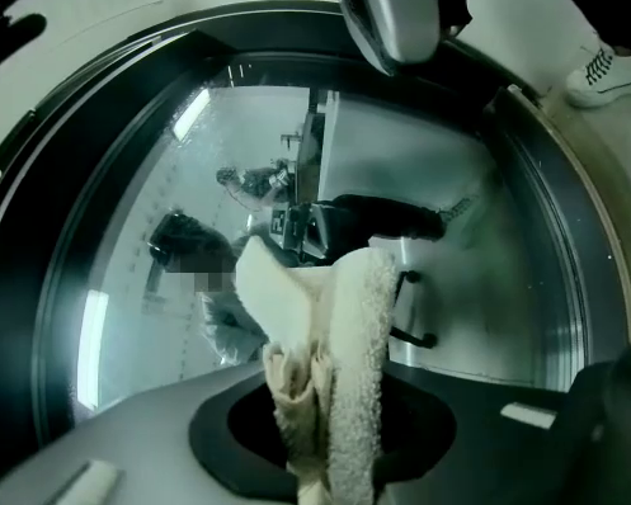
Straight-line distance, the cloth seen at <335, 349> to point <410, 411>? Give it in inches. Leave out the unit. 1.6
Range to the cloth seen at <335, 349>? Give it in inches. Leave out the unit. 3.0
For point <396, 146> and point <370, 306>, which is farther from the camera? point <396, 146>
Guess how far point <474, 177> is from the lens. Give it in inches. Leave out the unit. 17.6
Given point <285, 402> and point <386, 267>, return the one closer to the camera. point <285, 402>
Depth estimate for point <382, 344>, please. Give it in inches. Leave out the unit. 2.8
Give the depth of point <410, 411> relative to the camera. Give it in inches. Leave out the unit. 2.2
